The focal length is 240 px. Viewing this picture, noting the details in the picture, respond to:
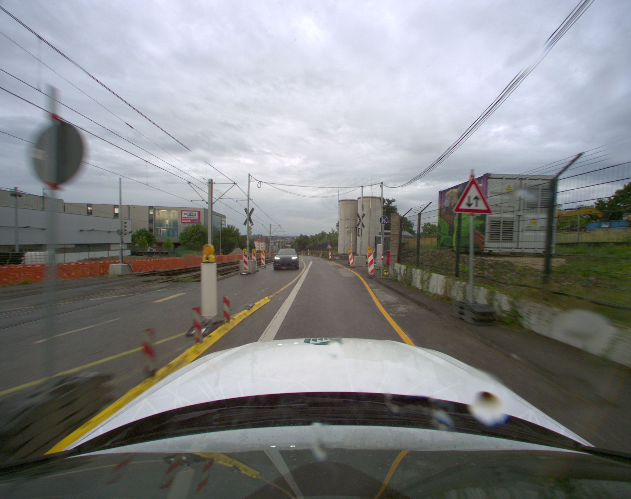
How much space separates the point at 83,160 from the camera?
2183 millimetres

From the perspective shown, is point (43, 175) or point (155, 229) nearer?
point (43, 175)

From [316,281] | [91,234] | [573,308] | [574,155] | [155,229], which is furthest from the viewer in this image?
[155,229]

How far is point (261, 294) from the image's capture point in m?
8.21

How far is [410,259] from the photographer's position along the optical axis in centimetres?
1000

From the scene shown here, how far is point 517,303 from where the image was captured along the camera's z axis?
4350mm

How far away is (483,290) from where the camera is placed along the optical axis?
17.2 feet

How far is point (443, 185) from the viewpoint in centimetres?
477

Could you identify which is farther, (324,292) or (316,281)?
(316,281)

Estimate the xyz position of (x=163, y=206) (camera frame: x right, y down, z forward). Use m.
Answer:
(-50.76, -13.15, 76.51)

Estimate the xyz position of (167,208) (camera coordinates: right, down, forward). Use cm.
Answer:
(-4950, -1280, 7672)

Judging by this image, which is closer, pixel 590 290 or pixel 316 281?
pixel 590 290

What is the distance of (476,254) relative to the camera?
28.1 ft

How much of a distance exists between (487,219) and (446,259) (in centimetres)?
180

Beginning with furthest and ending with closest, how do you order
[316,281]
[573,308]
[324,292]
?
[316,281]
[324,292]
[573,308]

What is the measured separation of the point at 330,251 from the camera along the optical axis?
4314 centimetres

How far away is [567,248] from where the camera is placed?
862cm

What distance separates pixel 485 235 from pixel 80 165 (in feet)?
31.5

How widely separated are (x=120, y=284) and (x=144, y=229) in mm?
66863

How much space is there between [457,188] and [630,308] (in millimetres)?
7392

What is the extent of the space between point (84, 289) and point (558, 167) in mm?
14479

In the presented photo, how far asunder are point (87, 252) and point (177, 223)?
41.5 m

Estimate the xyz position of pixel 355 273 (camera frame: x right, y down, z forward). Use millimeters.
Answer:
(2151, 1541, 14497)
